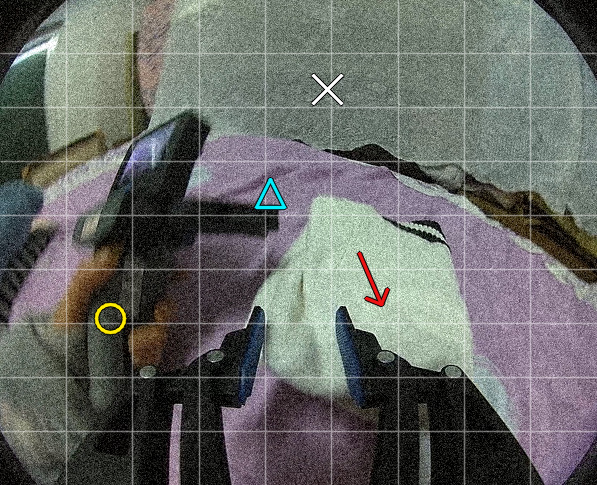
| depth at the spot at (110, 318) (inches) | 4 |
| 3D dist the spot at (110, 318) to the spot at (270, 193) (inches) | 12 |
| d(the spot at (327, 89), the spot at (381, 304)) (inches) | 23 |
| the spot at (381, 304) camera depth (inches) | 6 |
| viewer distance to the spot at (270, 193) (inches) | 15 |
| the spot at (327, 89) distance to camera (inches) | 21 |
